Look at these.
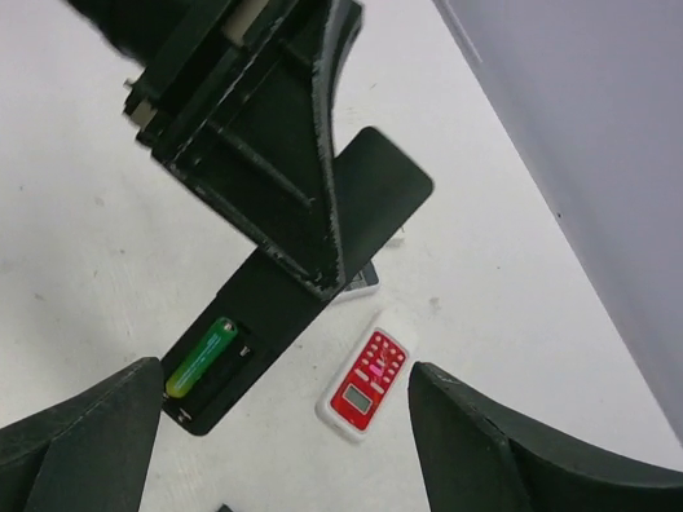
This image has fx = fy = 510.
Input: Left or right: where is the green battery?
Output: left
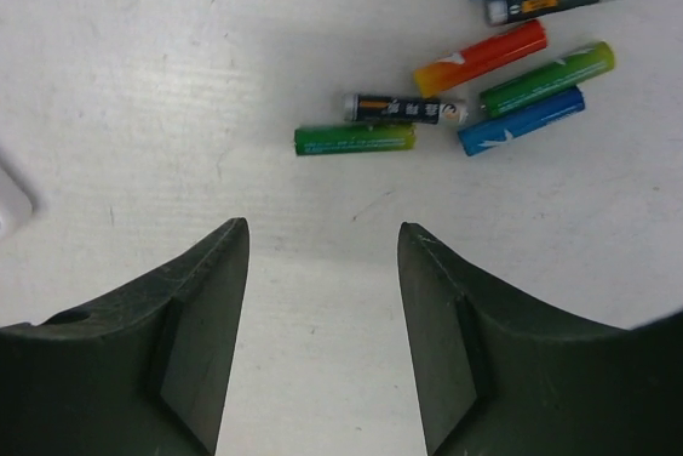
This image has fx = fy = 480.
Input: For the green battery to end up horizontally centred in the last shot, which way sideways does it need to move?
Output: left
